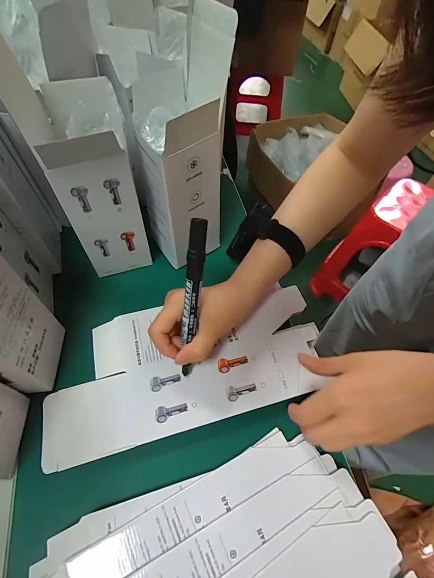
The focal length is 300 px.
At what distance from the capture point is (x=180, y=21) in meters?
0.38

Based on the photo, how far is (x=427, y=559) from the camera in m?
0.71

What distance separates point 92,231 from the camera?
1.051 ft

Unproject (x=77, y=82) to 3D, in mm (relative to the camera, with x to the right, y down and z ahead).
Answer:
(-126, -187, 270)

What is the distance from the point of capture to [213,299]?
0.938ft

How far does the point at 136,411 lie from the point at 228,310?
0.13 meters

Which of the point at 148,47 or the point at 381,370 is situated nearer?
the point at 381,370

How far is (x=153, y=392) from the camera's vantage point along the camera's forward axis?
11.71 inches

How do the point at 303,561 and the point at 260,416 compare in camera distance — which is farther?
the point at 260,416

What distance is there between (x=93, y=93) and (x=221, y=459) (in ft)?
1.19

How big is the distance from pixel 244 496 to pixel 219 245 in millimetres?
289

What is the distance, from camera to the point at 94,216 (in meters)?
0.30

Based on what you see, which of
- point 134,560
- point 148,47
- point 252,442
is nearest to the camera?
point 134,560

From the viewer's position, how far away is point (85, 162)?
25.6 cm

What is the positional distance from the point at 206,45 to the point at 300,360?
0.983 feet

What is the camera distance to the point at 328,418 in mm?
236

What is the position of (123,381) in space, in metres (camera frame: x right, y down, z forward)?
(-0.095, 0.094, 0.303)

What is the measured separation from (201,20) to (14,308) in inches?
11.58

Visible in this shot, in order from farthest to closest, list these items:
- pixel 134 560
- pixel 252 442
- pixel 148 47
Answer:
pixel 148 47 → pixel 252 442 → pixel 134 560

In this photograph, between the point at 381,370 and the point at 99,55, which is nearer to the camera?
the point at 381,370

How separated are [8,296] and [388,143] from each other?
0.37 meters

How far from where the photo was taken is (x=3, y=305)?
0.788ft

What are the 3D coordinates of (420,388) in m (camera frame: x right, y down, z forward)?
(0.153, 0.075, 0.225)
